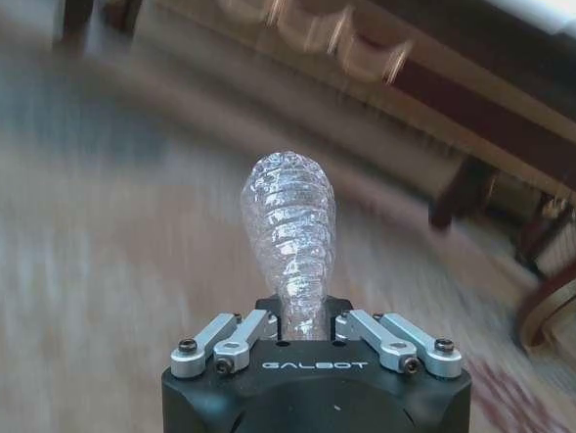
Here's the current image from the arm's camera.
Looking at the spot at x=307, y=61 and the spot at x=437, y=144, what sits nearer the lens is the spot at x=307, y=61.
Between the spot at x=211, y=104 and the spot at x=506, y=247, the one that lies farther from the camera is the spot at x=506, y=247.
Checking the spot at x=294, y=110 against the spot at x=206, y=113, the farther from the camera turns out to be the spot at x=294, y=110.
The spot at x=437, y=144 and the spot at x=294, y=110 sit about 67 cm from each other.
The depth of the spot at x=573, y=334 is 109 cm.
